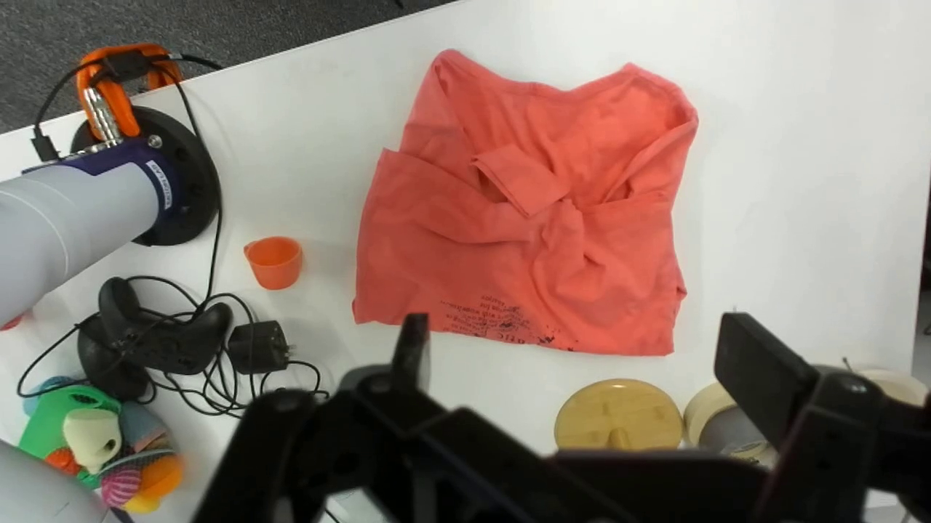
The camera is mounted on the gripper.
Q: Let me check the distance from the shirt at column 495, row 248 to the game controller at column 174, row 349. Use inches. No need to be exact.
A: 16 in
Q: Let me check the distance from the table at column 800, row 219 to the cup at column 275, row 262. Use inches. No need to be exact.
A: 23 in
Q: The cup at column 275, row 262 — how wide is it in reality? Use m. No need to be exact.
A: 0.06 m
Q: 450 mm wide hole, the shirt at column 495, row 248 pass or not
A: Yes
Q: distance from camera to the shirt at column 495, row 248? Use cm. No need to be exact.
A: 60 cm
